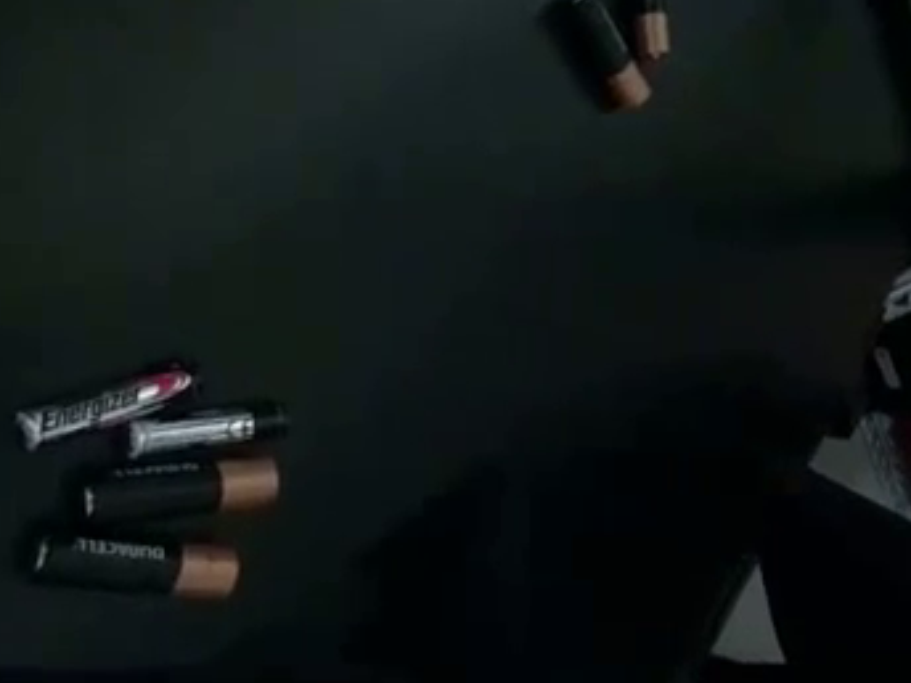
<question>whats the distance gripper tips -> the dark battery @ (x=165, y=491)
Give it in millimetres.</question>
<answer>157 millimetres.</answer>
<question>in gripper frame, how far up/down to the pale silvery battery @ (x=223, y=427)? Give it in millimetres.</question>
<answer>Down 45 millimetres.</answer>
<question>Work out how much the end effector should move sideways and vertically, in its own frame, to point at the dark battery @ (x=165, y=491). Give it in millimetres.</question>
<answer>Left 111 millimetres, then down 55 millimetres.</answer>
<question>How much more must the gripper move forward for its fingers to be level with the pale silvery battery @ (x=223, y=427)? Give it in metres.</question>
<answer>0.113 metres.</answer>
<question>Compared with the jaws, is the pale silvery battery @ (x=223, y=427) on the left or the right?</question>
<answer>Left.</answer>
